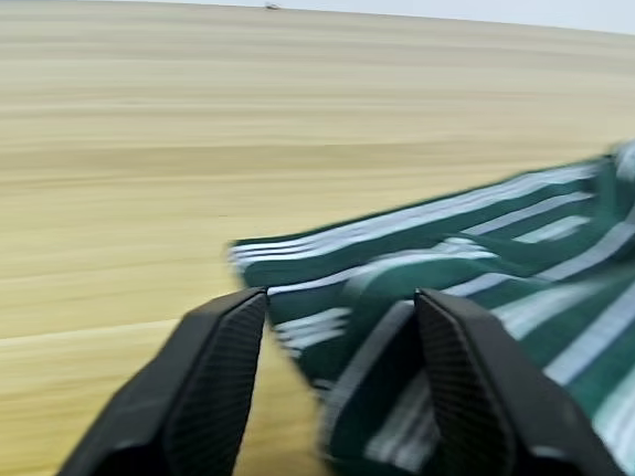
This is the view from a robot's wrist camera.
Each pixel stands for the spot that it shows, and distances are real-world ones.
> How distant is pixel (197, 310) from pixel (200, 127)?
Straight line: 7.4 in.
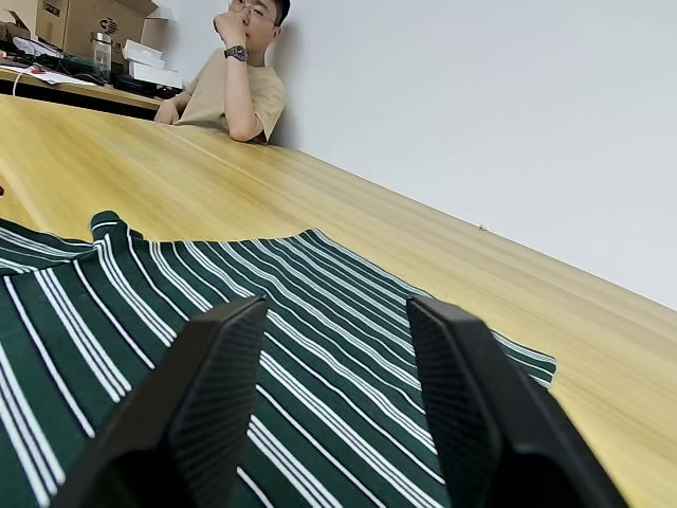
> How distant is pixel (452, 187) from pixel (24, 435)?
Straight line: 30.6 in.
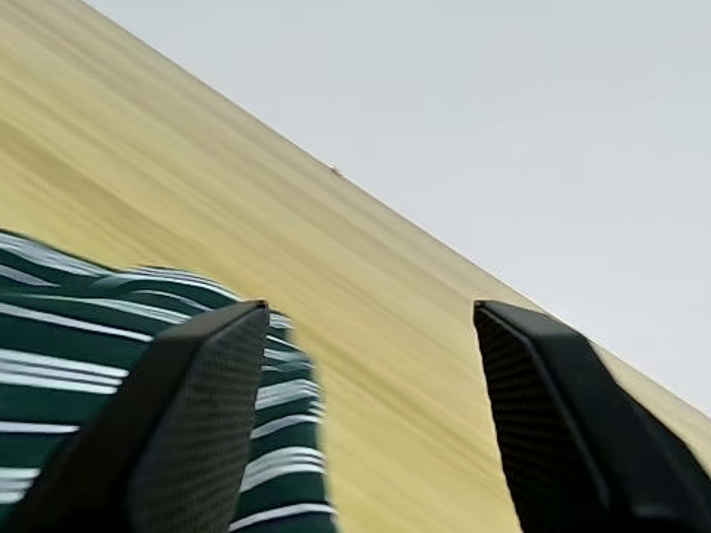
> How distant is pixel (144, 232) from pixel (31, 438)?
Straight line: 6.2 in.
